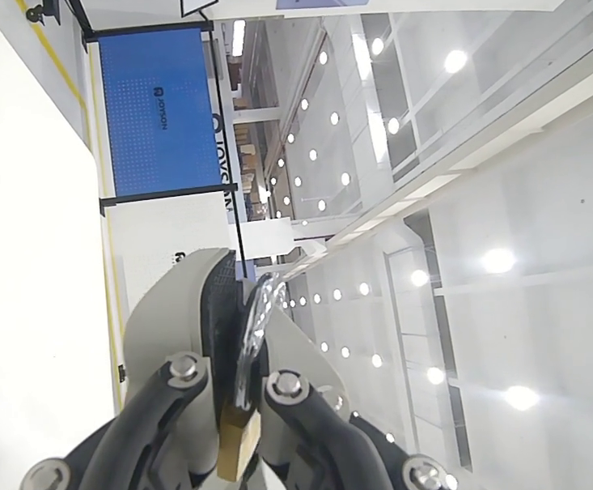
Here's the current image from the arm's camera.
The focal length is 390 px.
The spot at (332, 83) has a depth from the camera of 716.1 cm.
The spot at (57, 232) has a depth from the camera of 48.2 cm.
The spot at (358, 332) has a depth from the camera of 765.4 cm.
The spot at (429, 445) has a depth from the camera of 616.5 cm.
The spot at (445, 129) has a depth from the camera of 537.0 cm.
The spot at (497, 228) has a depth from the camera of 497.2 cm.
